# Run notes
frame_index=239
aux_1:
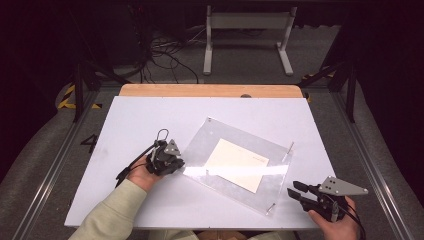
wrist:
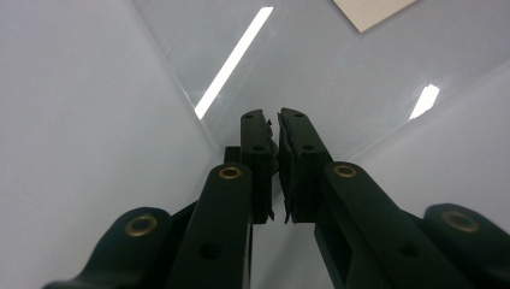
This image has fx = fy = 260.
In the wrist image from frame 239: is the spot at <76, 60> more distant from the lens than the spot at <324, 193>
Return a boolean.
true
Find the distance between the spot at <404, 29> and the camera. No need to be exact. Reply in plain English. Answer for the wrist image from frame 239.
The spot at <404, 29> has a depth from the camera of 13 centimetres.
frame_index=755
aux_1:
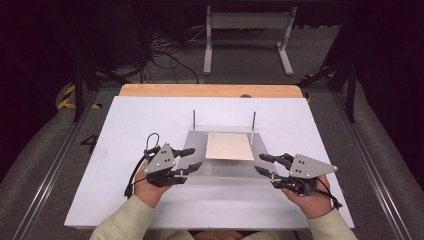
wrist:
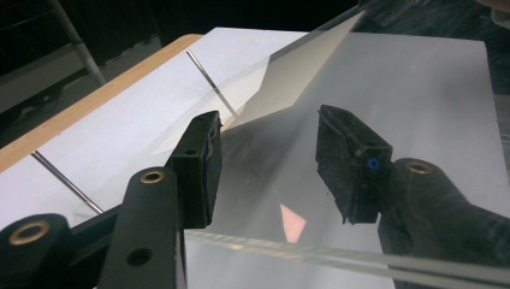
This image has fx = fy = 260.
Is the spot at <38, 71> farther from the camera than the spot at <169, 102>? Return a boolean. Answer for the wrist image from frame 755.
true
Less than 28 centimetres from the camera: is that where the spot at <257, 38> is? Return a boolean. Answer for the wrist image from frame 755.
false
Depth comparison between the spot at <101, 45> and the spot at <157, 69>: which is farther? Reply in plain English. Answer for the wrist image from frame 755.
Of the spot at <101, 45> and the spot at <157, 69>, the more distant from the viewpoint is the spot at <101, 45>.
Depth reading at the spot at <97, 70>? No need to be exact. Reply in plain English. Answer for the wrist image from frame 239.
Along the camera's viewing axis, the spot at <97, 70> is 13 centimetres out.
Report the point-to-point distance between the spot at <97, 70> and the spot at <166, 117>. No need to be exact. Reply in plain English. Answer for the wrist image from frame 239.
The actual distance between the spot at <97, 70> and the spot at <166, 117> is close to 5 centimetres.
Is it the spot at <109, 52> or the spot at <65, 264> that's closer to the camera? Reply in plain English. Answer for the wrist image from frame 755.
When the spot at <109, 52> and the spot at <65, 264> are compared by distance to the camera, the closer is the spot at <65, 264>.
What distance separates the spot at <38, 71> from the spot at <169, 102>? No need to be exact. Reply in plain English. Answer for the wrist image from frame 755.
Straight-line distance, the spot at <38, 71> to the spot at <169, 102>: 153 centimetres.
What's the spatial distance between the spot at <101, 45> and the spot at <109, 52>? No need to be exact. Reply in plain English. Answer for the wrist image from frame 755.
A straight line from the spot at <101, 45> to the spot at <109, 52> would be 10 centimetres long.
